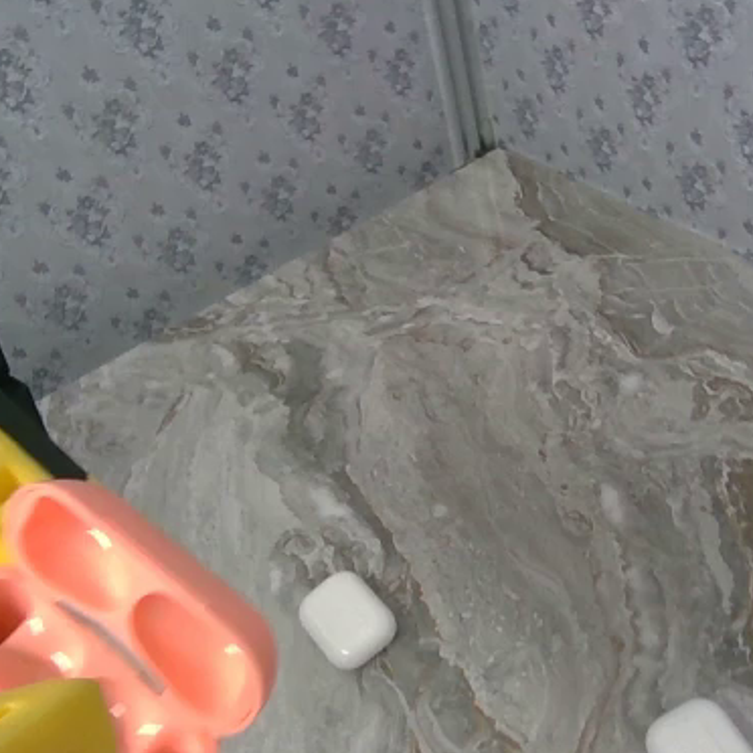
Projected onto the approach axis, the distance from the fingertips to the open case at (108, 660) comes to 39 mm.
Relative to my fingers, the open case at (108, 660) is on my left.
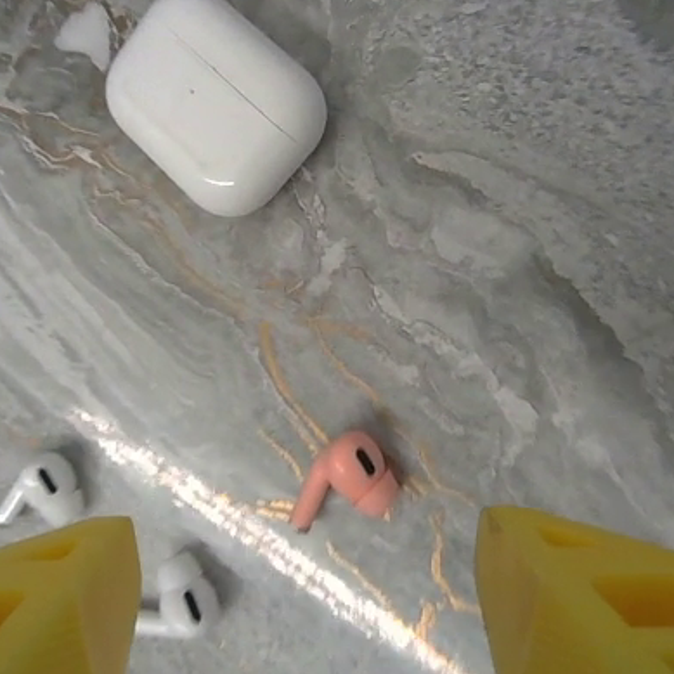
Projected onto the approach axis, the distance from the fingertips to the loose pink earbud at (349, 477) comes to 59 mm.
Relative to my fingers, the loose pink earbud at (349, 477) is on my right.
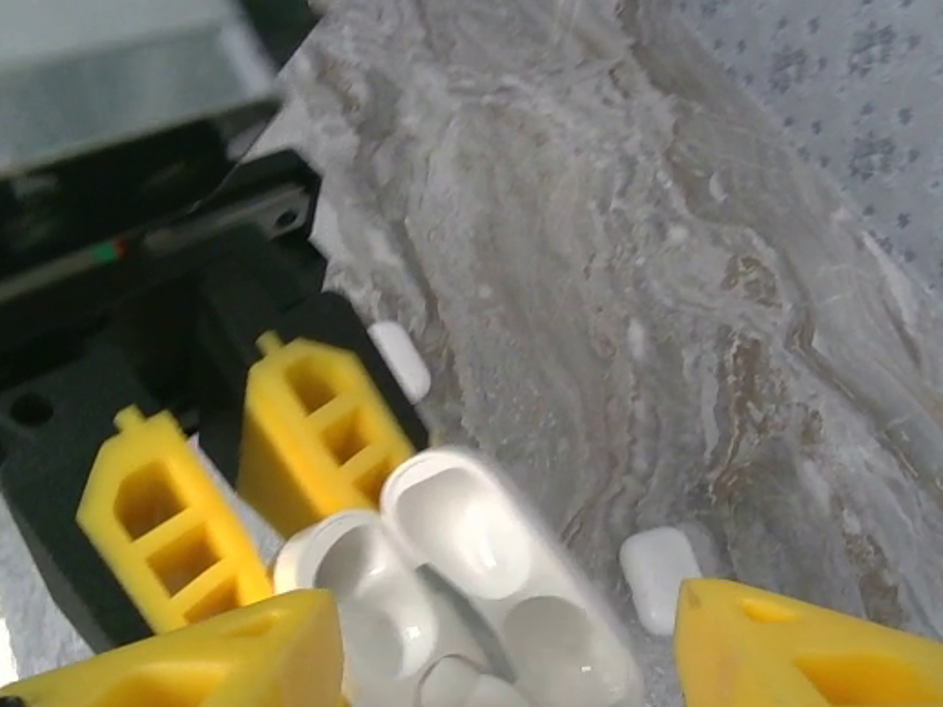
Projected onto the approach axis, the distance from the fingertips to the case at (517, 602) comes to 21 mm.
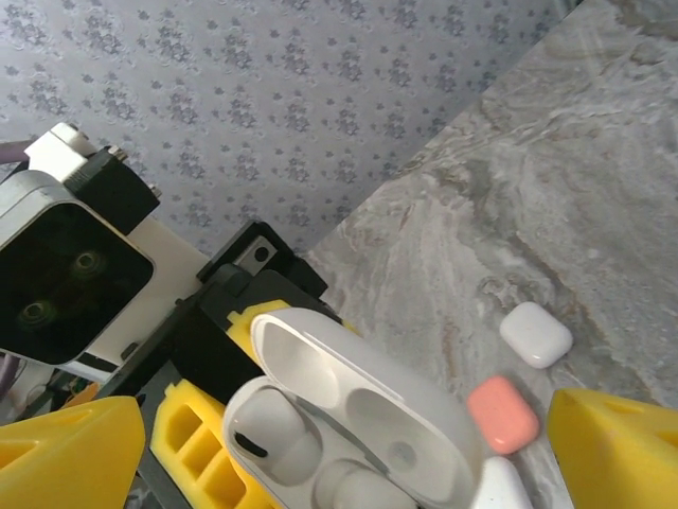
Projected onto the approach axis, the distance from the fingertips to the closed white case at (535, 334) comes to 221 mm.
